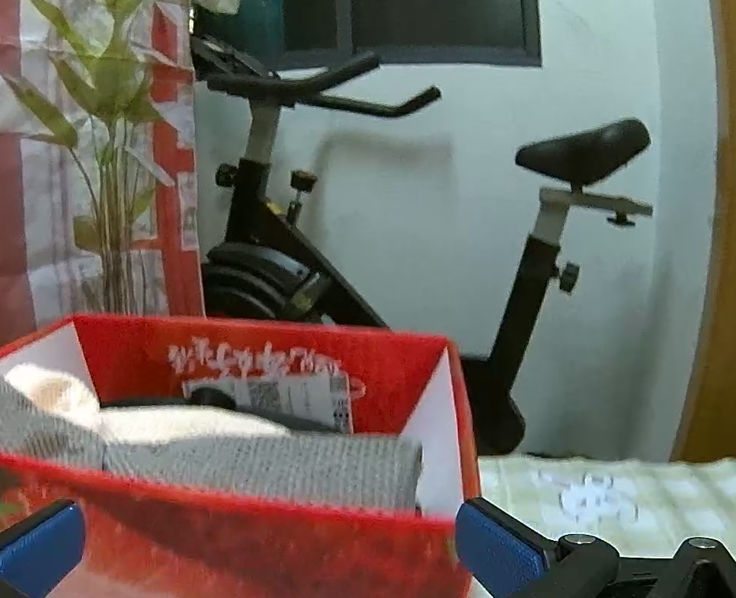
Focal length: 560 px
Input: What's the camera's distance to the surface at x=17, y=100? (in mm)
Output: The surface at x=17, y=100 sits 652 mm from the camera.
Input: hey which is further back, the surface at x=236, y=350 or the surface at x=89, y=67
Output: Seen from the camera, of the surface at x=236, y=350 and the surface at x=89, y=67 the further one is the surface at x=89, y=67.
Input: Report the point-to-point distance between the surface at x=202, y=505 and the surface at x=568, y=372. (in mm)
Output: Taking depth into account, the surface at x=202, y=505 and the surface at x=568, y=372 are 1203 mm apart.
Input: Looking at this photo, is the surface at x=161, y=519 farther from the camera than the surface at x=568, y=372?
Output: No
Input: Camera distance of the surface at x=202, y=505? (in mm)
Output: The surface at x=202, y=505 has a depth from the camera of 189 mm.
